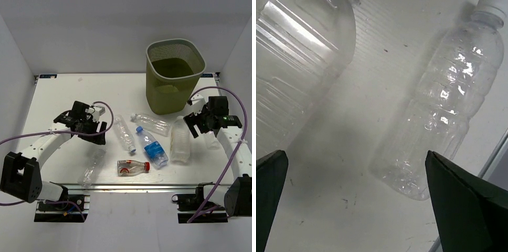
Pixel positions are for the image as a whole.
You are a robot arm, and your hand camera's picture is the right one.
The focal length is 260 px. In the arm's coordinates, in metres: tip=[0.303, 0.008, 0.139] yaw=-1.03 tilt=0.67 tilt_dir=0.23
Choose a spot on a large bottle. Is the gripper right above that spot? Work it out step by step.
Large bottle: at (262, 77)
Spot straight below the gripper: (332, 112)
Offset right in the image ≈ -0.055 m
Offset up in the image ≈ 0.041 m
Image right, in the arm's axes = (cos(yaw), sin(yaw)) = (cos(-1.03), sin(-1.03)) = (0.515, -0.857)
Image up, in the arm's axes = (-sin(yaw), cos(yaw)) = (0.857, 0.515)
Move = offset right × image right + offset up × image up = -0.055 × (0.515, -0.857) + 0.041 × (0.857, 0.515) = (0.007, 0.068) m
New position = tip + move = (0.303, 0.008) + (0.007, 0.068) = (0.310, 0.076) m
Distance to move = √(0.007² + 0.068²) = 0.068 m
Lined up (within 0.02 m)? 0.068 ≥ 0.02, so no
